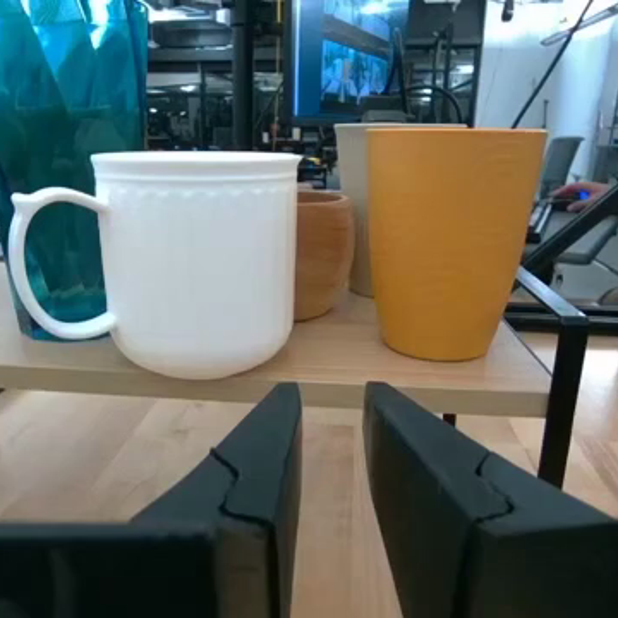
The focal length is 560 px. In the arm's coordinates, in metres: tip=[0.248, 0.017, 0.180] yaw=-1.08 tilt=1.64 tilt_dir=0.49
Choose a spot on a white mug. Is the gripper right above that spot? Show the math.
White mug: pixel (196, 208)
Going straight down, the gripper lands: below the picture
Error right in the picture ≈ -0.041 m
Error up in the picture ≈ 0.099 m
Picture right, in the arm's axes = (cos(yaw), sin(yaw)) = (cos(-1.08), sin(-1.08)) = (0.471, -0.882)
Picture up, in the arm's axes = (-sin(yaw), cos(yaw)) = (0.882, 0.471)
Move = error right * picture right + error up * picture up = -0.041 * (0.471, -0.882) + 0.099 * (0.882, 0.471) = (0.068, 0.083) m
New position = tip + move = (0.248, 0.017) + (0.068, 0.083) = (0.316, 0.100) m
Distance to move = sqrt(0.068^2 + 0.083^2) = 0.107 m
Lined up (within 0.02 m)? 0.107 >= 0.02, so no
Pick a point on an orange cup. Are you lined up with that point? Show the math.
Orange cup: pixel (452, 174)
Going straight down, the gripper lands: below the picture
Error right in the picture ≈ 0.055 m
Error up in the picture ≈ 0.122 m
Picture right, in the arm's axes = (cos(yaw), sin(yaw)) = (cos(-1.08), sin(-1.08)) = (0.471, -0.882)
Picture up, in the arm's axes = (-sin(yaw), cos(yaw)) = (0.882, 0.471)
Move = error right * picture right + error up * picture up = 0.055 * (0.471, -0.882) + 0.122 * (0.882, 0.471) = (0.134, 0.009) m
New position = tip + move = (0.248, 0.017) + (0.134, 0.009) = (0.382, 0.026) m
Distance to move = sqrt(0.134^2 + 0.009^2) = 0.134 m
Lined up (within 0.02 m)? 0.134 >= 0.02, so no
